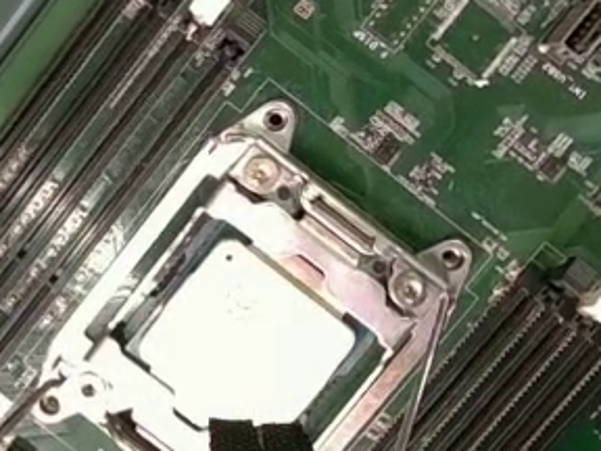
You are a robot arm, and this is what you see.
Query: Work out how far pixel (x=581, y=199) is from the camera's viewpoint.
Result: roughly 0.212m
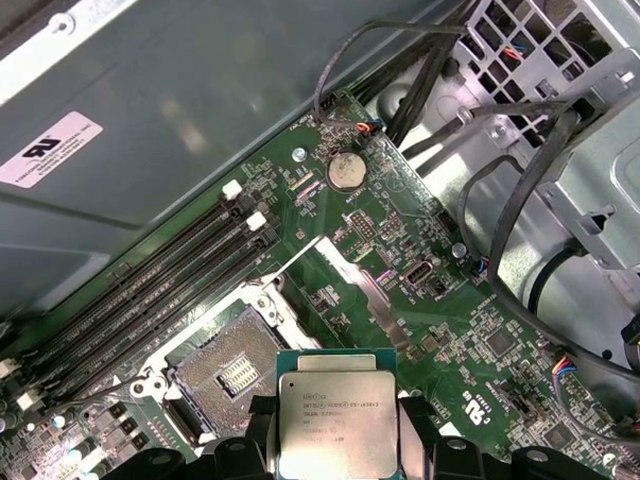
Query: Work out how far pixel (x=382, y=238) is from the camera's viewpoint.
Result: roughly 0.228m
